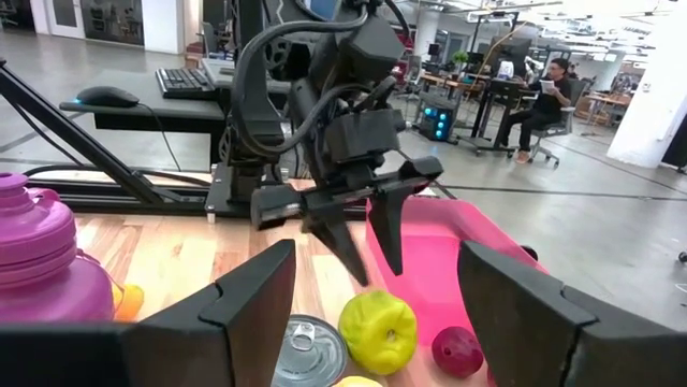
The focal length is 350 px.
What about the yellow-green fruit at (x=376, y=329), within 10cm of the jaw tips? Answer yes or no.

no

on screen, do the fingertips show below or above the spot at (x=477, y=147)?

below

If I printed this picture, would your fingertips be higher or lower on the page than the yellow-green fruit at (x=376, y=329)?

higher

